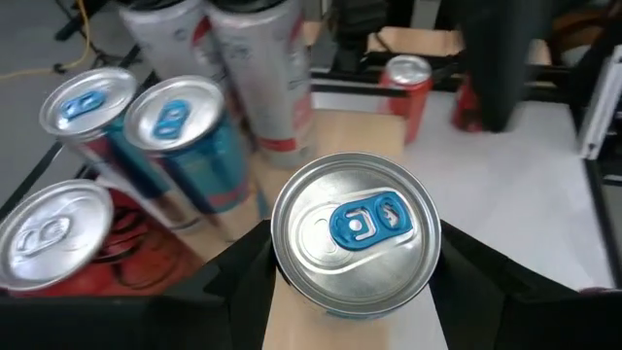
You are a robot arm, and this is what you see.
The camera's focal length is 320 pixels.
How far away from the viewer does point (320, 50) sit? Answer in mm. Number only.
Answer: 586
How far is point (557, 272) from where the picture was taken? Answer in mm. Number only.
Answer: 369
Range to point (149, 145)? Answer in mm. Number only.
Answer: 153
